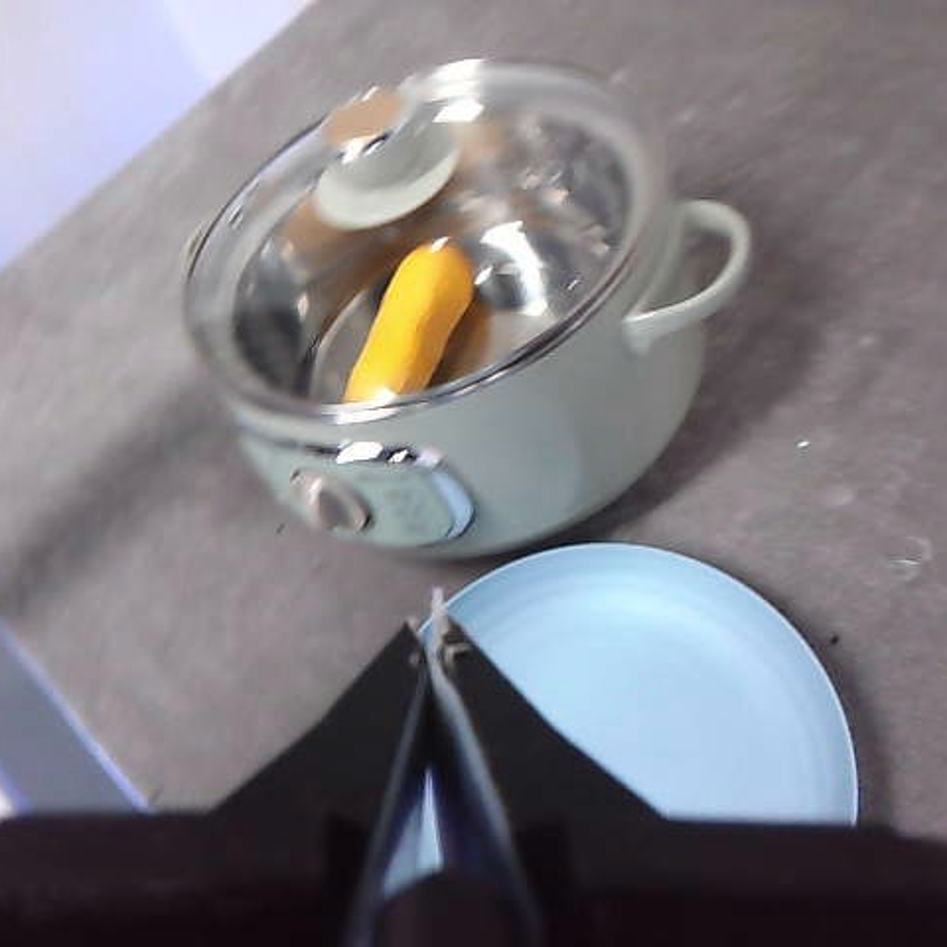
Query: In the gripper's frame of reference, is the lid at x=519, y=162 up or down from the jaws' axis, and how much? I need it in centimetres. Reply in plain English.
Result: The gripper's vertical error to the lid at x=519, y=162, expressed in its own frame, is 5.3 centimetres up.
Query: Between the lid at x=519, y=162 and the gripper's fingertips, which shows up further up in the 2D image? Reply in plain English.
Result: In the 2D image, the lid at x=519, y=162 appears further up.
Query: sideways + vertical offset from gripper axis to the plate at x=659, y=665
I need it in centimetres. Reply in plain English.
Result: The in-plane displacement from the gripper axis to the plate at x=659, y=665 amounts to 10.1 centimetres right and 14.9 centimetres down.
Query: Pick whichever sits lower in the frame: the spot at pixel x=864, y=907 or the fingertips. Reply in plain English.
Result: In the frame, the spot at pixel x=864, y=907 appears lower than the fingertips.
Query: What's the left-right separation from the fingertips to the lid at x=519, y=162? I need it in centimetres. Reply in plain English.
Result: The lateral shift required before the jaws line up with the lid at x=519, y=162 is 4.8 centimetres right.
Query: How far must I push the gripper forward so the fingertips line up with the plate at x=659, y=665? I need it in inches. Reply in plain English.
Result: Along where the gripper points, the separation between its tips and the plate at x=659, y=665 is 8.6 inches.
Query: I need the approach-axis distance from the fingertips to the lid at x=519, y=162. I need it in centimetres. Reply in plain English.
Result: The forward offset of the lid at x=519, y=162 from the gripper's fingertips along the gripper's axis is 39.1 centimetres.
